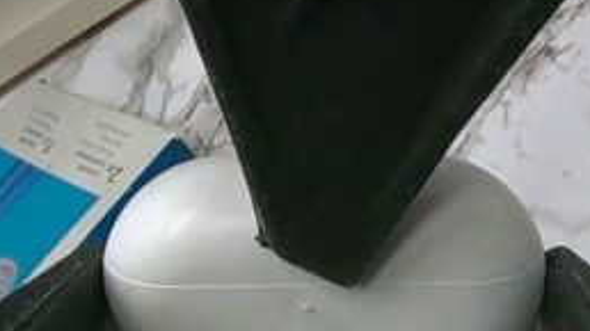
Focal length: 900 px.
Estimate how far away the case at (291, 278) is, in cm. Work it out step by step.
Physical size ≈ 6.4 cm
Endpoints: (104, 278), (543, 278)
Size in pixels = 543 − 104 = 439 px
Distance from the camera = focal length × physical size ÷ size in pixels = 900 × 6.4 ÷ 439 = 13.1 cm
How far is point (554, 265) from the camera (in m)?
0.134
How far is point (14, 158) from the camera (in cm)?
41.6
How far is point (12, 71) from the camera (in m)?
0.501
